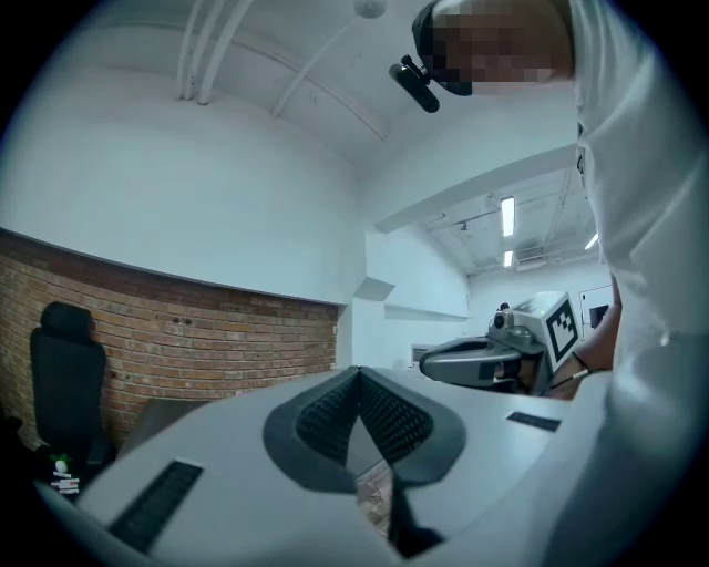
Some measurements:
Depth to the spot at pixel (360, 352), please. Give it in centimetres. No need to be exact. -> The depth is 128 centimetres.
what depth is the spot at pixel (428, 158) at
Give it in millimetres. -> That's 1136 millimetres.
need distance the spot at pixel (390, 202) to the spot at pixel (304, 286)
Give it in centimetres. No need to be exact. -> Straight line: 102 centimetres.
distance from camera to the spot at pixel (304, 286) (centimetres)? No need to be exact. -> Its depth is about 111 centimetres.
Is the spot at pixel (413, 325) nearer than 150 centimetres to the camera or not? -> no
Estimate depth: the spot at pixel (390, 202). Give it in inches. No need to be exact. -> 54 inches from the camera.
